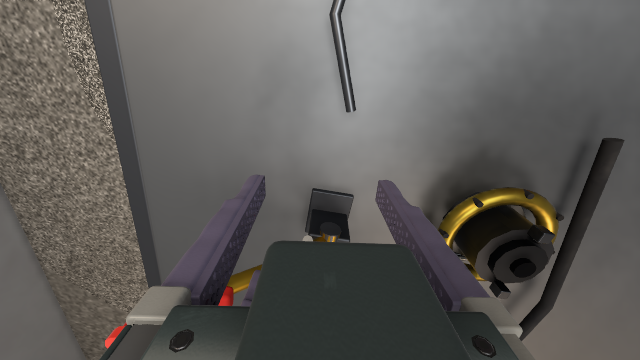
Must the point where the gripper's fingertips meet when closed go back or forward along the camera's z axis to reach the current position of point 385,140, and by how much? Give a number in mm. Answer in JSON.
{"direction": "forward", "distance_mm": 227}

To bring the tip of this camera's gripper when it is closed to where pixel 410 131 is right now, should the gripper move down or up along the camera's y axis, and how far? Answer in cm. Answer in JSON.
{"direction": "up", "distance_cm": 8.7}

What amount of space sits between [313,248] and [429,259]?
0.219 feet

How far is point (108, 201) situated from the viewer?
1400 mm

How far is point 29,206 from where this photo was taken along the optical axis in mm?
1433

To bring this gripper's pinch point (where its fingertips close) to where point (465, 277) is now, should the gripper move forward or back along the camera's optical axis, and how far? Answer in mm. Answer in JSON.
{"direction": "back", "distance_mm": 84}

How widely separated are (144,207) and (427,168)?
1.826 ft

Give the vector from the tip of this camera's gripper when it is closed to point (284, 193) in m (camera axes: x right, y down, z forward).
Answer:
(-0.069, 0.020, 0.277)

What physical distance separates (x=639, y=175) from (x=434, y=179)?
355 mm

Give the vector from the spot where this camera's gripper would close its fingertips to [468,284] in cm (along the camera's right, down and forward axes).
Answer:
(5.1, 3.1, -8.7)

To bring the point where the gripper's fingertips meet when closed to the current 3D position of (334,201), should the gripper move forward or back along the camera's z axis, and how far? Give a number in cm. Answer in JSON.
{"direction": "forward", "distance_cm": 26.8}

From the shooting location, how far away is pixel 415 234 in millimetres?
108

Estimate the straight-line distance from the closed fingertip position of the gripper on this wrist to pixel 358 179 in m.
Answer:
0.269

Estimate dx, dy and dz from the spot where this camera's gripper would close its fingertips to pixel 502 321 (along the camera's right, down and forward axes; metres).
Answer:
(0.052, 0.036, -0.101)

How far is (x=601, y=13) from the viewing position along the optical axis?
31.2cm

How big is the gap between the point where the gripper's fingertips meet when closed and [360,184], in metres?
0.275

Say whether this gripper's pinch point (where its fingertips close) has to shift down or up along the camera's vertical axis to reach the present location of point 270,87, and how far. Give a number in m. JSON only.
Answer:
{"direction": "up", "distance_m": 0.151}

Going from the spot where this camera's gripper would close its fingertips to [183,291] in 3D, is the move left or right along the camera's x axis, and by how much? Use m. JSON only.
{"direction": "left", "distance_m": 0.043}

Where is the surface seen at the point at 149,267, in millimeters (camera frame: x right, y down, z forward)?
(-399, 205, 542)

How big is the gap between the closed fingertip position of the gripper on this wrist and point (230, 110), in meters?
0.286
